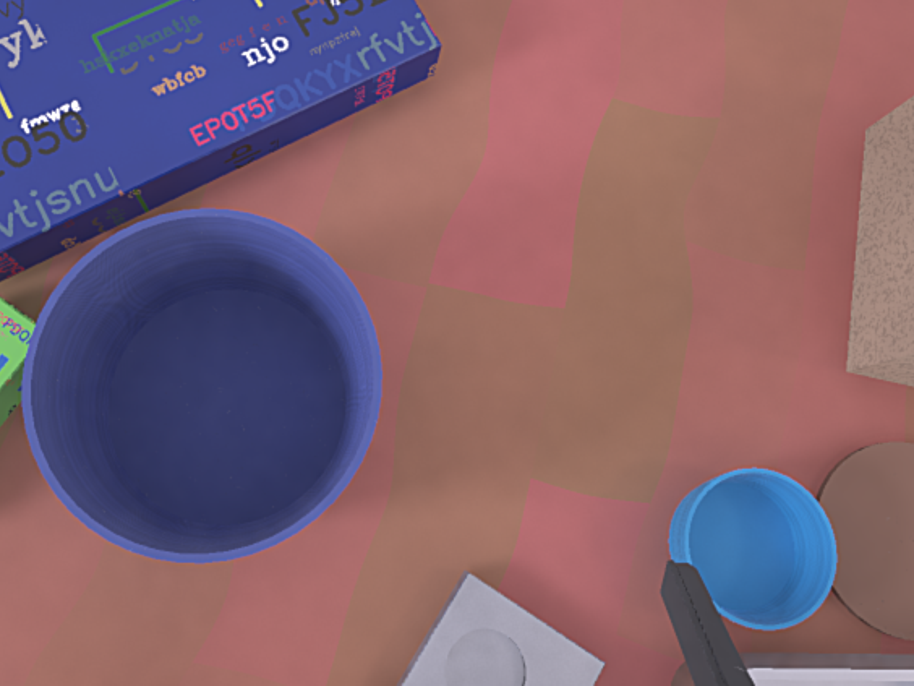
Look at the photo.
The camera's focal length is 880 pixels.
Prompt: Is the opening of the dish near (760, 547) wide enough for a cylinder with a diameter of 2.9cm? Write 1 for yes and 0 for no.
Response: 1

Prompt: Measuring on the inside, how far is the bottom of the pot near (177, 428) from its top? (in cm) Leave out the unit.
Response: 7.7

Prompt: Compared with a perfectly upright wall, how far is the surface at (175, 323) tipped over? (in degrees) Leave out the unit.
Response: 90

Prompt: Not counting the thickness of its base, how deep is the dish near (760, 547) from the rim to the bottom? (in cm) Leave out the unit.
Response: 2.4

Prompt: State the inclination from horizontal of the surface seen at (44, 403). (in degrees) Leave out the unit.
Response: 86

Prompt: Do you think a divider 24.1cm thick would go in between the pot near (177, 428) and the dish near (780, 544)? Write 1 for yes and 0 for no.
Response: 0

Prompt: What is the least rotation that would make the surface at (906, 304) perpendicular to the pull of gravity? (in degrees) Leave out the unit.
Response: 90

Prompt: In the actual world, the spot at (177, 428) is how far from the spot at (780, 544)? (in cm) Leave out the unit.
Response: 27.0

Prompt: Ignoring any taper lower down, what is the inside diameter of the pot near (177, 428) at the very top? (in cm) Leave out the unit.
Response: 12.1

